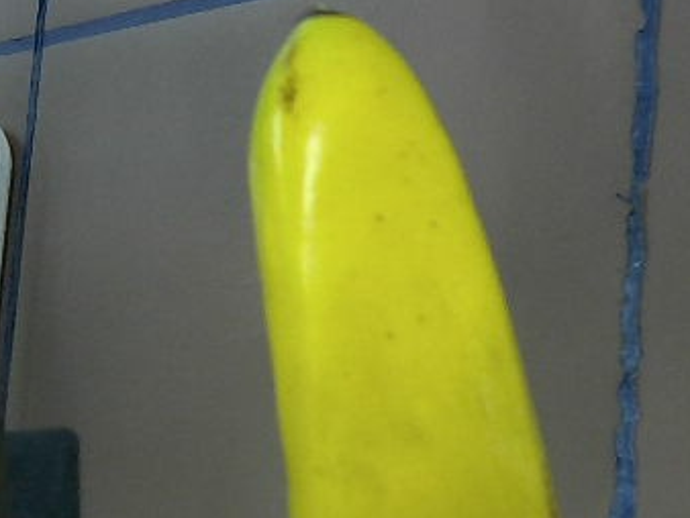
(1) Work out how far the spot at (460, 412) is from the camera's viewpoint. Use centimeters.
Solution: ~12.8 cm
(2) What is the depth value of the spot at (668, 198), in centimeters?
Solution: ~32.8 cm
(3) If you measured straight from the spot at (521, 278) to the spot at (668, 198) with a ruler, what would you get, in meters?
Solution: ~0.064 m
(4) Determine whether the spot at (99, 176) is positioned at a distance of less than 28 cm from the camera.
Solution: nope
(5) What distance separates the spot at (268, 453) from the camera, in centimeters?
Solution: ~44.0 cm
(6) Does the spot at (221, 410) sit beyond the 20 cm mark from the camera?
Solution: yep
